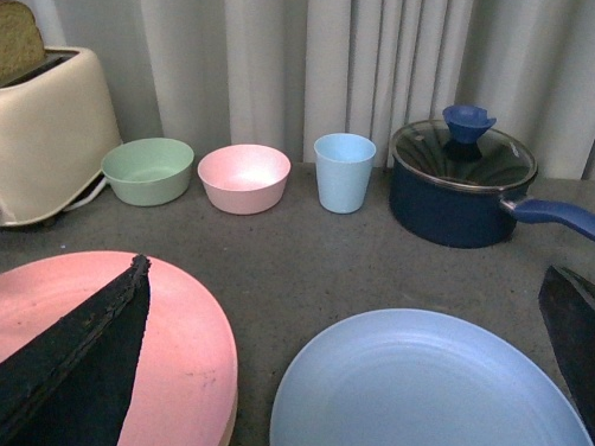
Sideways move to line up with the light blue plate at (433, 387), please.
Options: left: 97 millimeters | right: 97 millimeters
right: 97 millimeters
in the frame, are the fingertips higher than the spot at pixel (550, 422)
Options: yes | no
yes
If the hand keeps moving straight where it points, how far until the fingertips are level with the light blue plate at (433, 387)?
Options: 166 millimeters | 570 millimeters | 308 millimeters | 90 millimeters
166 millimeters
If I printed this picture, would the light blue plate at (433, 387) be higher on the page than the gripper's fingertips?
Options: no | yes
no
